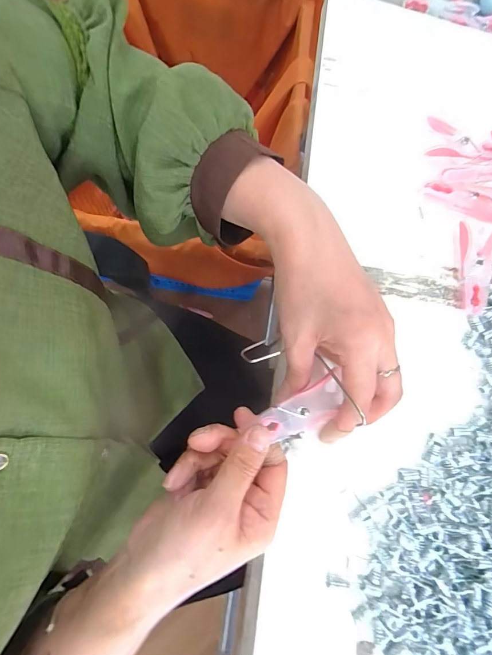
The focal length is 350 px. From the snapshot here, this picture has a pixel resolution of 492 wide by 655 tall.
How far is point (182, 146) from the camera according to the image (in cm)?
21.4

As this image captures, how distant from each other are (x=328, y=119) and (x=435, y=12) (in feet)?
0.616

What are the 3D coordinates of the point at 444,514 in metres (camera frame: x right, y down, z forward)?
(0.143, 0.134, 0.255)

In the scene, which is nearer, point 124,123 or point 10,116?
point 10,116

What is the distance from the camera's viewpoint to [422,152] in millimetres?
302

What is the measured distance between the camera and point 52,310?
207 millimetres

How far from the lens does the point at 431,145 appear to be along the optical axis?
303 millimetres

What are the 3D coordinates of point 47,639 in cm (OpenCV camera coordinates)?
(-11.2, 17.6, 20.3)

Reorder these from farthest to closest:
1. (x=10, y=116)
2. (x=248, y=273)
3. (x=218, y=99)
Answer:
(x=248, y=273) → (x=218, y=99) → (x=10, y=116)

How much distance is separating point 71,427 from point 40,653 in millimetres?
122

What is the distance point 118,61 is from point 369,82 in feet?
0.718

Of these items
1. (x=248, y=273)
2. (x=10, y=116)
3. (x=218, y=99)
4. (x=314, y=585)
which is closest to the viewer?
(x=10, y=116)

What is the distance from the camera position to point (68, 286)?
0.219 m

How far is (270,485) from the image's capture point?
223mm

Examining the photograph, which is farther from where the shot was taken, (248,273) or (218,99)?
(248,273)

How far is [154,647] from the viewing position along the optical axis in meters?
0.957

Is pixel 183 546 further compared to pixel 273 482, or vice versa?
pixel 273 482

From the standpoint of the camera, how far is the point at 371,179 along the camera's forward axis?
30.6 centimetres

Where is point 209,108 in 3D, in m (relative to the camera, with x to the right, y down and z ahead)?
(-0.023, -0.137, 0.216)

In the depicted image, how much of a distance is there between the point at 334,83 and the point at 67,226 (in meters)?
0.266

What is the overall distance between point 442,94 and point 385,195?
111 millimetres

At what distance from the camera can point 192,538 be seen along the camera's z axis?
0.621 ft

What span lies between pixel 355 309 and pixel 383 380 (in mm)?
52
